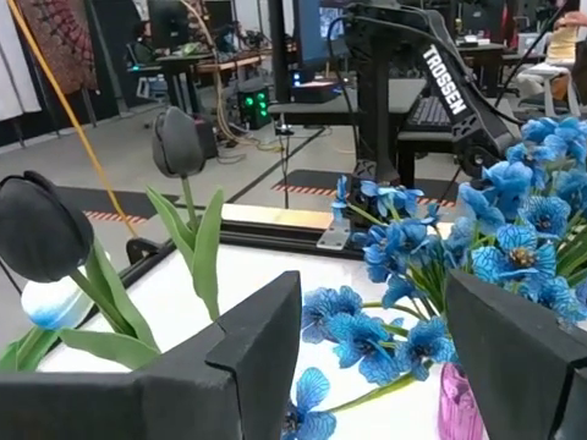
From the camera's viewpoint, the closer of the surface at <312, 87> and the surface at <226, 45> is the surface at <312, 87>.
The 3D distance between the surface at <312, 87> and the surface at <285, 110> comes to 0.12 meters.
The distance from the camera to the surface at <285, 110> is 1.34 meters.
